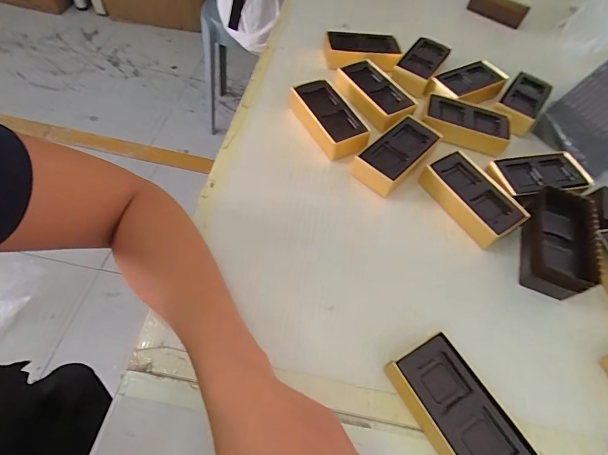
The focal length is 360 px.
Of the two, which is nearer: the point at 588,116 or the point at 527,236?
the point at 527,236

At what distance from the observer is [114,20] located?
2.14 m

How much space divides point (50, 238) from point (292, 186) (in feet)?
0.80

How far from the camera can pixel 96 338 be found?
1065 millimetres

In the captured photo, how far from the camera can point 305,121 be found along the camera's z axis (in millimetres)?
475

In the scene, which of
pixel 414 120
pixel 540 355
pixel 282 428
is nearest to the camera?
pixel 282 428

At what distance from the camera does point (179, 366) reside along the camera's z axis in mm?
300

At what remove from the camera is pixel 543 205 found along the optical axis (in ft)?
1.30

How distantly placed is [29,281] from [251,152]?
996 mm

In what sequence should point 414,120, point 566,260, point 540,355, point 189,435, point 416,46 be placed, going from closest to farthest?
1. point 189,435
2. point 540,355
3. point 566,260
4. point 414,120
5. point 416,46

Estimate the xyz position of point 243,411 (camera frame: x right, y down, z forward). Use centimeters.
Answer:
(-3.8, 11.4, 22.0)

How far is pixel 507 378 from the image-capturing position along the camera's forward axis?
330 millimetres

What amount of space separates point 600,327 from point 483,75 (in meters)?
0.39

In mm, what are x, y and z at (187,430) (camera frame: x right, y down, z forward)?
(-90, 157, 275)

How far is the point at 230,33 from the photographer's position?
3.914 feet

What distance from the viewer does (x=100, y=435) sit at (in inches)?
10.59

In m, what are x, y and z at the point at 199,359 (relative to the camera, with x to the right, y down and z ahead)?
(-0.071, 0.090, 0.244)

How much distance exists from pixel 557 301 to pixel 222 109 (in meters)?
1.61

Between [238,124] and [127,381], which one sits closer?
[127,381]

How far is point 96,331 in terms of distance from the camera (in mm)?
1074

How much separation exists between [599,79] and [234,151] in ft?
1.64

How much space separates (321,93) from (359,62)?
113mm
